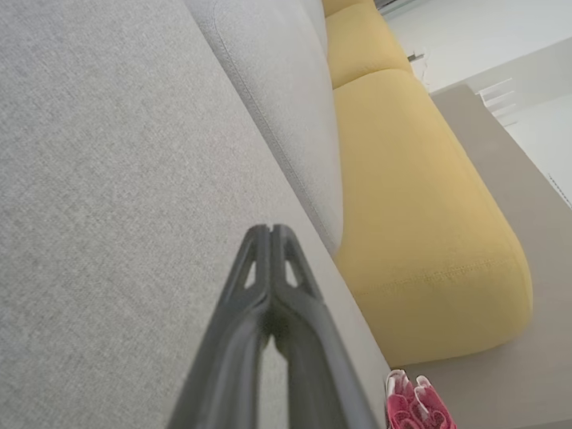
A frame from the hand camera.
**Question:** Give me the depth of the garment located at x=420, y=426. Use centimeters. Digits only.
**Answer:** 50.8

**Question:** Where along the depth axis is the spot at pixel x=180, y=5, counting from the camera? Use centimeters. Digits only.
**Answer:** 37.0

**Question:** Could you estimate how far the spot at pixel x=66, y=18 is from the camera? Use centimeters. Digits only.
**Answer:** 20.4

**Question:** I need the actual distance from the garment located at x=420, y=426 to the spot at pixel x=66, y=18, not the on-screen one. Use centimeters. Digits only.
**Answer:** 56.6

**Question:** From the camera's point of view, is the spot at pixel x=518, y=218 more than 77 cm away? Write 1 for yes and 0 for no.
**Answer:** 1

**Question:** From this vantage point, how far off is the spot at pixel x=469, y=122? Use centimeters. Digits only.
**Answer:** 162.0

